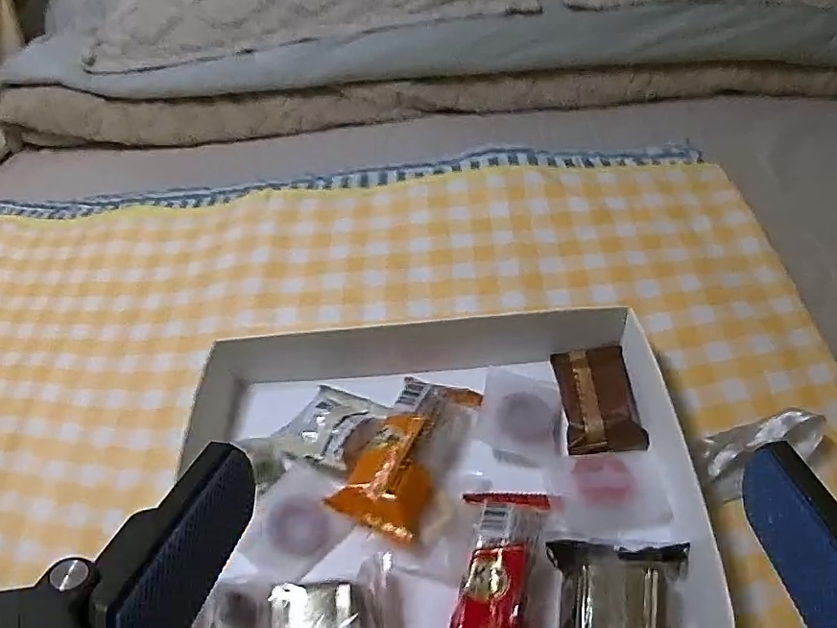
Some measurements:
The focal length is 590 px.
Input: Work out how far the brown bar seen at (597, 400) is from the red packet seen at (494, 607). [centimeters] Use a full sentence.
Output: The distance separating the brown bar seen at (597, 400) and the red packet seen at (494, 607) is roughly 16.8 cm.
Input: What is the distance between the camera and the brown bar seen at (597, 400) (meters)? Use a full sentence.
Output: The z-distance from the camera to the brown bar seen at (597, 400) is 0.405 m.
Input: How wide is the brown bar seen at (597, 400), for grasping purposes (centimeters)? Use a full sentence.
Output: The width across the brown bar seen at (597, 400) works out to 5.0 cm.
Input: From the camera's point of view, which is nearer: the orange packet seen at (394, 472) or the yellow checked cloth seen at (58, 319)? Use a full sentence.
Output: Of the orange packet seen at (394, 472) and the yellow checked cloth seen at (58, 319), the camera is closer to the orange packet.
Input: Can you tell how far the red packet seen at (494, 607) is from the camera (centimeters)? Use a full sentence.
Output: Looking through the camera, the red packet seen at (494, 607) is about 28.3 cm away.
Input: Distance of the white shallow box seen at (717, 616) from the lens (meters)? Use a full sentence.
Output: The white shallow box seen at (717, 616) lies at roughly 0.266 m from the camera.
